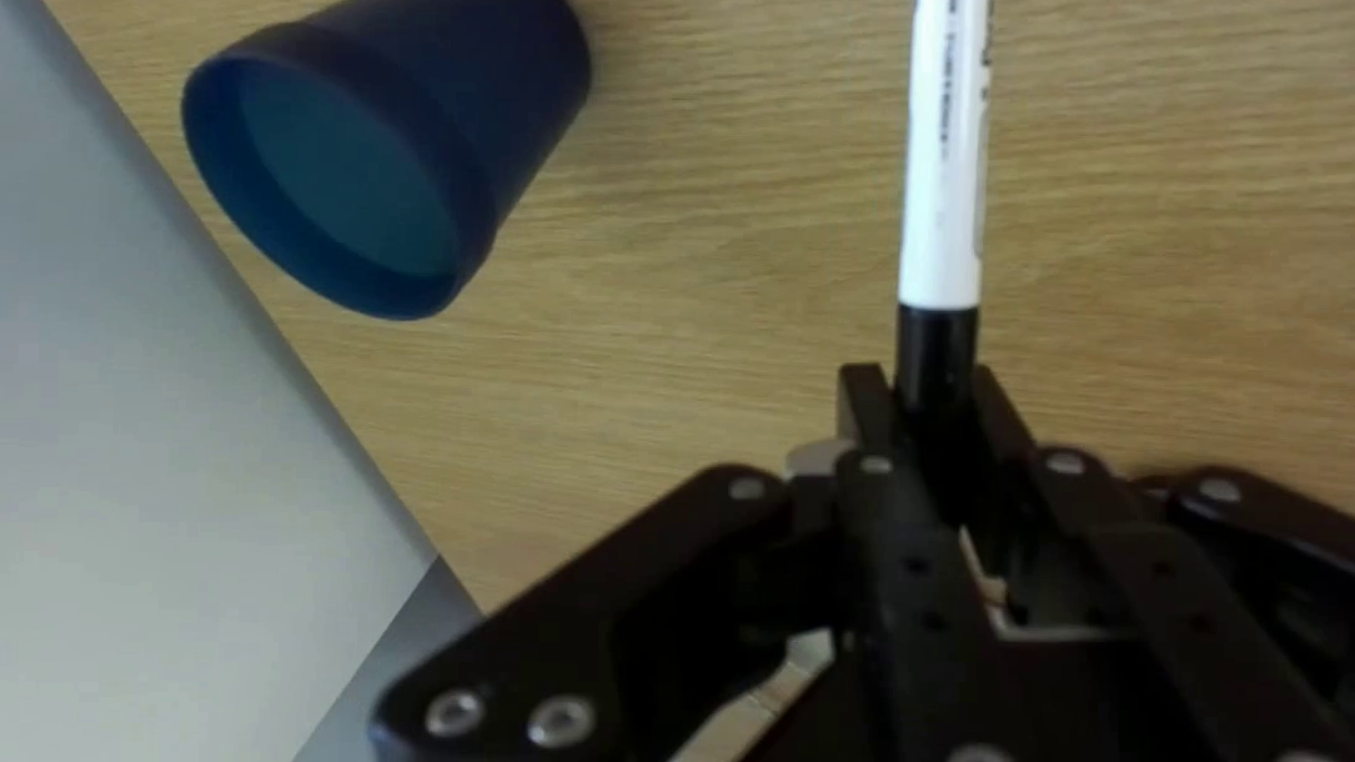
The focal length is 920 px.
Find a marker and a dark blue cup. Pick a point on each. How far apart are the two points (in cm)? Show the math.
Marker: pixel (949, 66), depth ≈ 13.3 cm
Dark blue cup: pixel (377, 116), depth ≈ 19.1 cm
Gap across the image ≈ 10.7 cm
Depth gap = 19.1 − 13.3 = 5.8 cm
Distance = √(gap across the image² + depth gap²) = √(10.7² + 5.8²) = 12.2 cm
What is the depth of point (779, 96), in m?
0.253
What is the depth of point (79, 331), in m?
0.510
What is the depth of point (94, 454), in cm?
52.3
